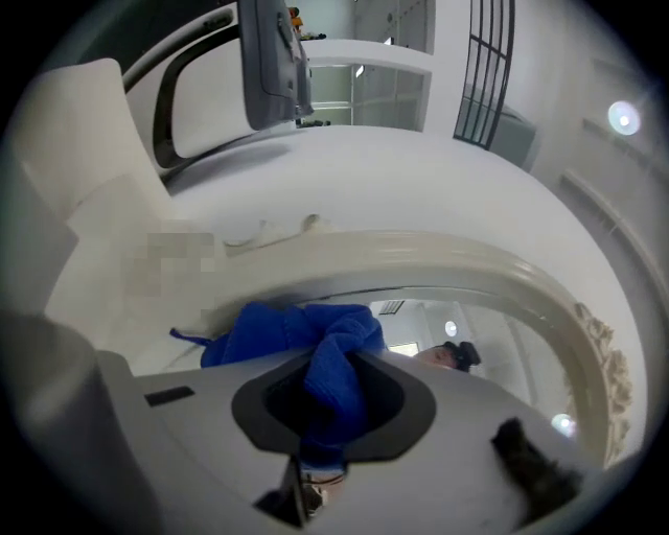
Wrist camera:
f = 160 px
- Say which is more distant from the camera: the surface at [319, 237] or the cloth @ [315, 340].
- The surface at [319, 237] is further away.
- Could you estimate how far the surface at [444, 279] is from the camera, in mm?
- Estimated at 130 mm.
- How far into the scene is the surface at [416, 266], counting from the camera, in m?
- That's 0.124 m.
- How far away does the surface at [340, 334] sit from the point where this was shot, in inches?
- The surface at [340, 334] sits about 3.7 in away.
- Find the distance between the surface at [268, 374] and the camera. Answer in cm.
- Maybe 6.3 cm.
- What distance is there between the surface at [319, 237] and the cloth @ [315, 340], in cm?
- ~8.8 cm
